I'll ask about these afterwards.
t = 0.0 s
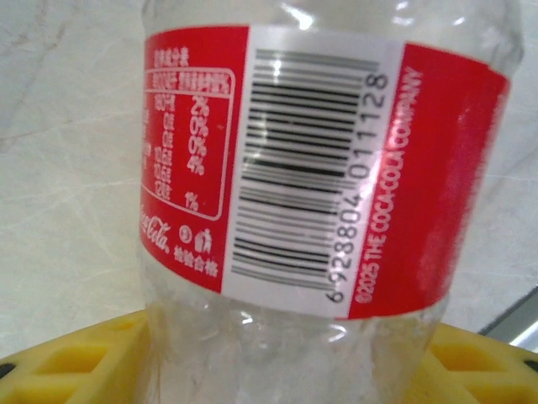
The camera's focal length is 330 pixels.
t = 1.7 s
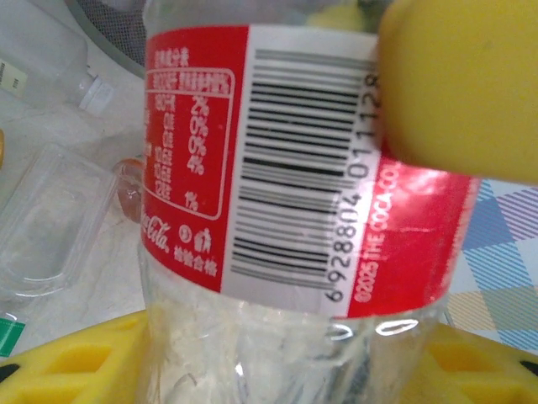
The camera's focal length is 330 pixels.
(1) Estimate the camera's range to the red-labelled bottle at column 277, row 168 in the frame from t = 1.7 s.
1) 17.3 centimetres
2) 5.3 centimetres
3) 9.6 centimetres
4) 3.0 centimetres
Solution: 2
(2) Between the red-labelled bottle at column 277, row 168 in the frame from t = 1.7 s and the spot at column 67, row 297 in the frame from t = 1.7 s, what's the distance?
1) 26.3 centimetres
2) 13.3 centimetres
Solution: 1
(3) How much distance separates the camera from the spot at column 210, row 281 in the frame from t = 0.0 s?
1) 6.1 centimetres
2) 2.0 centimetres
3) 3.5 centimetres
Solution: 1
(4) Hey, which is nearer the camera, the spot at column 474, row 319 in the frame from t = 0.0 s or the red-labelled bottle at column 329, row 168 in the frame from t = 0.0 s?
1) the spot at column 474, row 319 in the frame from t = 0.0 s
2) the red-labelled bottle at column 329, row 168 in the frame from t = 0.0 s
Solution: 2
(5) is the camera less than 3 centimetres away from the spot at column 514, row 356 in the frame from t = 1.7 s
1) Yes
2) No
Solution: 2
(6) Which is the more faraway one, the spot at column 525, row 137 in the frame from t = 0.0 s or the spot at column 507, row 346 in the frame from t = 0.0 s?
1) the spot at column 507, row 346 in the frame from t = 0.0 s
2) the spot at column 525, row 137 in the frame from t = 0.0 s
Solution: 2
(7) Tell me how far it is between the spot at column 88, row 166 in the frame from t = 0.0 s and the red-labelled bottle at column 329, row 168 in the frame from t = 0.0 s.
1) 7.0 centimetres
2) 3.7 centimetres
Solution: 1
